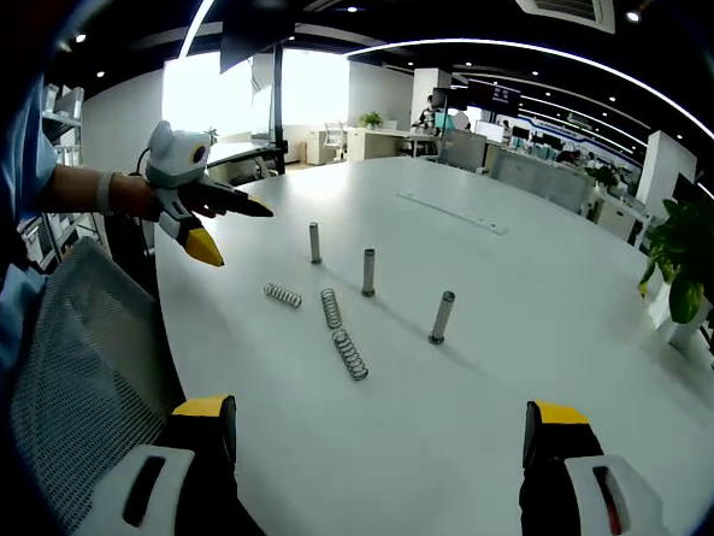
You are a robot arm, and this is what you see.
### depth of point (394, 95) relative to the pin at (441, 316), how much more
454.1 cm

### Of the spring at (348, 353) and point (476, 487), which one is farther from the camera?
the spring at (348, 353)

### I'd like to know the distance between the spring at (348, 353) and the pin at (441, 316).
9.2 cm

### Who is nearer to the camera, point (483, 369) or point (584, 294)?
point (483, 369)

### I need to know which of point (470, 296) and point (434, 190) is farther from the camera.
point (434, 190)

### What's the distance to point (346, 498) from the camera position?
12.2 cm

